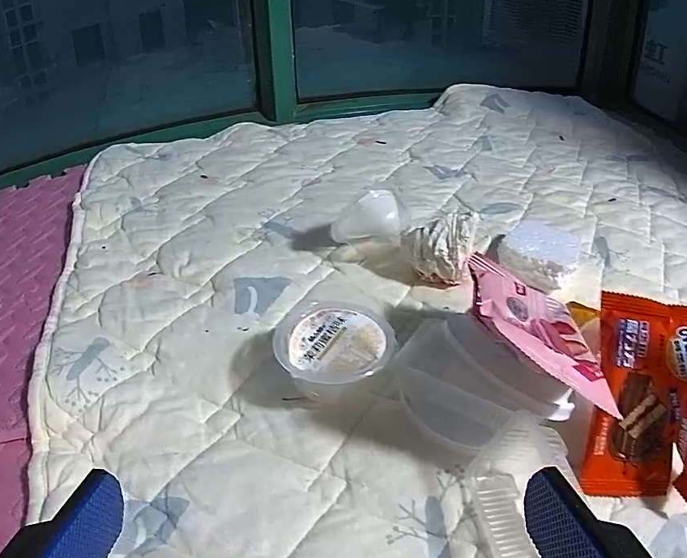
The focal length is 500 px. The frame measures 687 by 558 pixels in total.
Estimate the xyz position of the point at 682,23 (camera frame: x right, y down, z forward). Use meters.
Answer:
(0.617, -0.483, 0.665)

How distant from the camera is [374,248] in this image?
0.424m

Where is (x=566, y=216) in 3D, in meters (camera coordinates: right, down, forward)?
(0.228, -0.068, 0.473)

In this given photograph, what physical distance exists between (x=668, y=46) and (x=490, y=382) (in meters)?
0.873

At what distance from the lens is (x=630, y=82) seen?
82.2 cm

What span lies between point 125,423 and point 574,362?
252mm

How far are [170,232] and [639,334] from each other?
0.392 metres

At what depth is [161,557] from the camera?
20.8 centimetres

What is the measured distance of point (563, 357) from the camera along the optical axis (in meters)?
0.213

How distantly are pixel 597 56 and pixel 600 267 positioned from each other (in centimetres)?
62.1

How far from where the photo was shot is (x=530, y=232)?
39.9 centimetres

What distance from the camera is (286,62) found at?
650 mm

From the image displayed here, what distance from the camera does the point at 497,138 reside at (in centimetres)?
63.6

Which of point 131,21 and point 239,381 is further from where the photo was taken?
point 131,21

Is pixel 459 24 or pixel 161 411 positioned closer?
pixel 161 411

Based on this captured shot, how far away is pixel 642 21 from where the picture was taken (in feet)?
2.436

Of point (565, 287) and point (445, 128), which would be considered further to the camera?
point (445, 128)
